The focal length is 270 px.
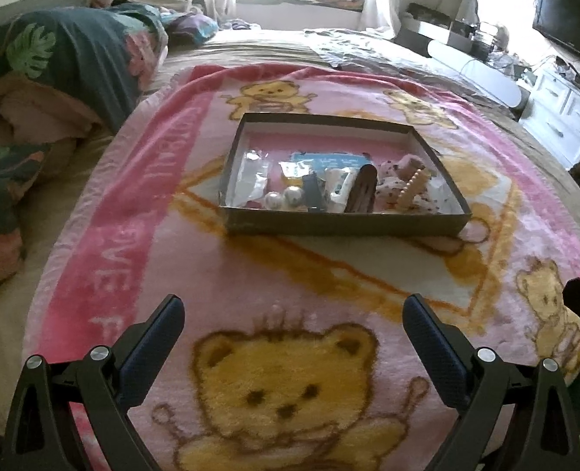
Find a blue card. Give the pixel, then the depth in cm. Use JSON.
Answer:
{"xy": [327, 161], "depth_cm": 37.7}

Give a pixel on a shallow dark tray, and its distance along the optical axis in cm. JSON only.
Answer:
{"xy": [344, 227], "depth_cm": 27.8}

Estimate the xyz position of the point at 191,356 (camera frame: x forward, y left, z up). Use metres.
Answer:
(0.196, 0.081, -0.101)

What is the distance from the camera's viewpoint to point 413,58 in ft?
3.502

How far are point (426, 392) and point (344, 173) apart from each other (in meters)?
0.260

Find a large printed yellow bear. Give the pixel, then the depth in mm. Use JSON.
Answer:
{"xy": [288, 400], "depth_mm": 176}

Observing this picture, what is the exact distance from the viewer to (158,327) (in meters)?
0.087

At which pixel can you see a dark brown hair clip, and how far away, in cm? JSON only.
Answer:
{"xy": [361, 193], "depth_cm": 32.2}

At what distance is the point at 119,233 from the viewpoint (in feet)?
0.914

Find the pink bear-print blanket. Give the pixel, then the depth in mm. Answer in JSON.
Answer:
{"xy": [127, 227], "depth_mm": 286}

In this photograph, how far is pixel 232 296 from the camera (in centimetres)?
23.6

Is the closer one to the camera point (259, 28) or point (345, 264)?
point (345, 264)

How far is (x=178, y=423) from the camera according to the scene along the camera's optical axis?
0.158 metres

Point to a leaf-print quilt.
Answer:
(69,57)

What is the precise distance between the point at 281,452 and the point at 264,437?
0.68 inches

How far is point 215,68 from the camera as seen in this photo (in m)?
0.588

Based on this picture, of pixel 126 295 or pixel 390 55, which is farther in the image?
pixel 390 55

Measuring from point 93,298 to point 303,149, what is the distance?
350mm

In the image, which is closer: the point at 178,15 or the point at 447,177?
the point at 447,177

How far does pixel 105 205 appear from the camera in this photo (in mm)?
305

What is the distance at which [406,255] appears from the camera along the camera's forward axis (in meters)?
0.280

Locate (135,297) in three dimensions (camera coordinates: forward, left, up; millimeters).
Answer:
(227, 151, -61)

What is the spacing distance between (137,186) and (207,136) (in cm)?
14.9
